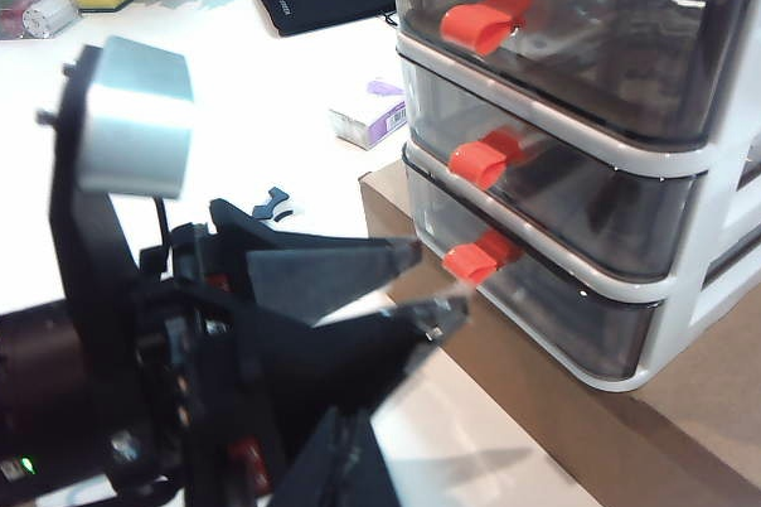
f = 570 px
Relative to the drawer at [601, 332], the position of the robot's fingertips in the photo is lower.
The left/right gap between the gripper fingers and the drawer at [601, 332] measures 7.7cm right.
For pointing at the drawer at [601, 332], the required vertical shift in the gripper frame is down.
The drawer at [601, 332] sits 20.1cm from the camera.
